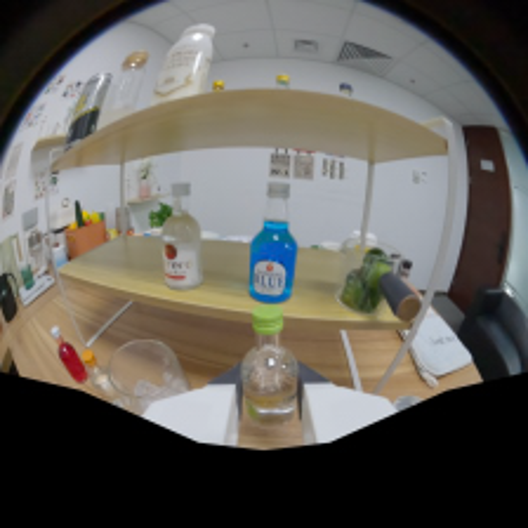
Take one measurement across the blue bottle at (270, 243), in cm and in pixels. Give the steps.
Real span ≈ 3.4 cm
Edges: (253, 243), (295, 243)
Span in pixels = 295 - 253 = 42 px
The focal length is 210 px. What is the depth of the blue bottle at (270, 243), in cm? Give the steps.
Distance from the camera = focal length × real span / span in pixels = 210 × 3.4 / 42 = 17.0 cm
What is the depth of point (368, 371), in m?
0.276
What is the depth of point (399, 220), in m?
1.773
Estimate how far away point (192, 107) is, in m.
0.110
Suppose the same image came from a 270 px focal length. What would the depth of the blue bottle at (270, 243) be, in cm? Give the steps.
Distance from the camera = focal length × real span / span in pixels = 270 × 3.4 / 42 = 21.9 cm
